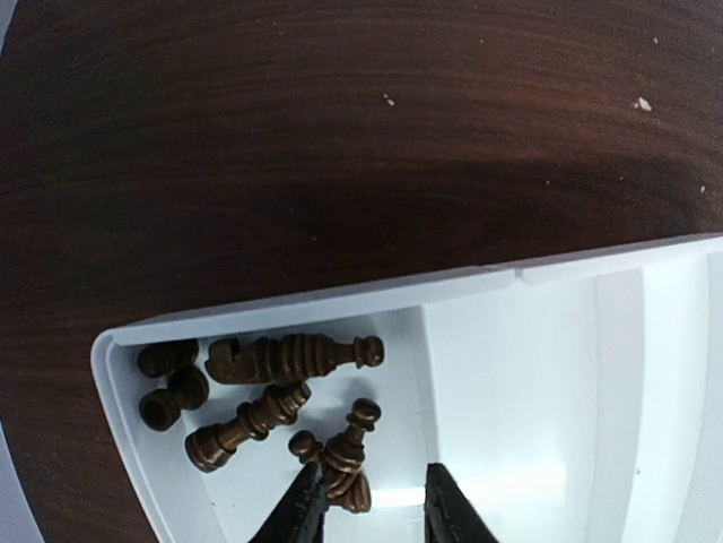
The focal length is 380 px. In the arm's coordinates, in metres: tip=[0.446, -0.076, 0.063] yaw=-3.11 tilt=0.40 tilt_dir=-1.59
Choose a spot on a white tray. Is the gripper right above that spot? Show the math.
White tray: pixel (560, 378)
Going straight down, the gripper lands at: (373, 424)
Error right in the picture ≈ 0.078 m
Error up in the picture ≈ 0.012 m
Picture right, in the arm's axes = (cos(yaw), sin(yaw)) = (cos(-3.11), sin(-3.11)) = (-1.000, -0.032)
Picture up, in the arm's axes = (-sin(yaw), cos(yaw)) = (0.032, -1.000)
Move = error right × picture right + error up × picture up = 0.078 × (-1.000, -0.032) + 0.012 × (0.032, -1.000) = (-0.078, -0.014) m
New position = tip + move = (0.446, -0.076) + (-0.078, -0.014) = (0.368, -0.090) m
Distance to move = √((-0.078)² + (-0.014)²) = 0.079 m
Lined up (within 0.02 m)? 0.079 ≥ 0.02, so no
